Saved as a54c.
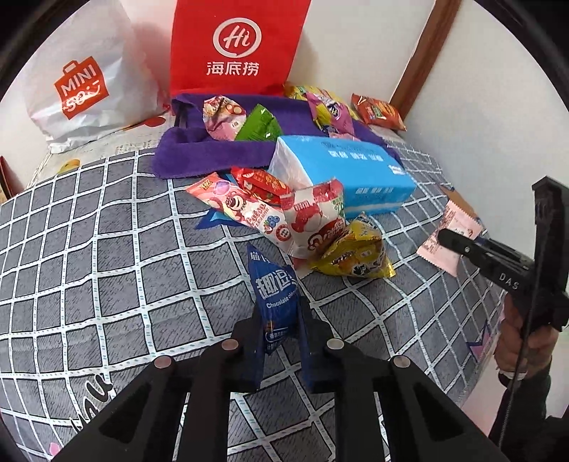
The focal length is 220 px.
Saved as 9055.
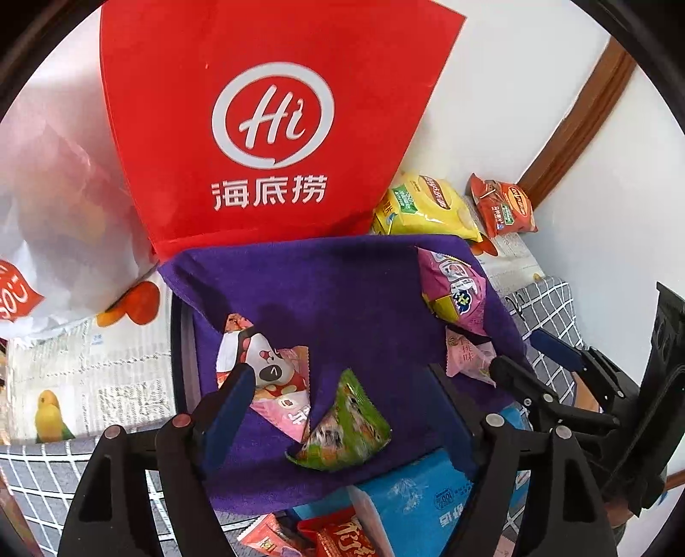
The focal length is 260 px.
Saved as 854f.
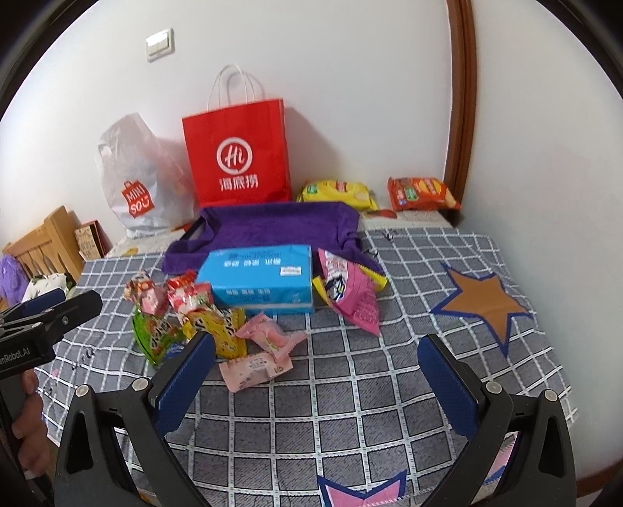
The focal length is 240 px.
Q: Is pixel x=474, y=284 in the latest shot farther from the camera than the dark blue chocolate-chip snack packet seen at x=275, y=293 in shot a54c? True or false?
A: True
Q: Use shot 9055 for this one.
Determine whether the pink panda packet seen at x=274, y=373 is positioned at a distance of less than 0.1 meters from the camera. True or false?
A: False
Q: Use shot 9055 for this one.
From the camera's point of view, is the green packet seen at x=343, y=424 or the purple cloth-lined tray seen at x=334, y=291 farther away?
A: purple cloth-lined tray
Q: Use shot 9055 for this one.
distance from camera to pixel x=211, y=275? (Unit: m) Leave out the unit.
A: 0.224
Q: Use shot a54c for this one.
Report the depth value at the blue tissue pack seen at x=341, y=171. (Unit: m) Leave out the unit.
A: 0.188
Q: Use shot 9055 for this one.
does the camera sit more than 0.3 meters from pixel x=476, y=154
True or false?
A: True
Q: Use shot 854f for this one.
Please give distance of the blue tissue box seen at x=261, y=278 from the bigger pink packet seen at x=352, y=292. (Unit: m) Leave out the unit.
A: 0.111
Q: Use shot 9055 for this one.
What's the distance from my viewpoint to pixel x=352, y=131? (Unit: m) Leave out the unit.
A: 0.169
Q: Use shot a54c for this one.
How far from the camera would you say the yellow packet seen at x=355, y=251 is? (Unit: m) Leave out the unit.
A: 0.163
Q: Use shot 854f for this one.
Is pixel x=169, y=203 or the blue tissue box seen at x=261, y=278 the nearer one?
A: blue tissue box seen at x=261, y=278
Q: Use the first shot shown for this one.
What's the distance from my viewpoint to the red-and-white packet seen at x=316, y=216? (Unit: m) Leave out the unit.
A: 0.161
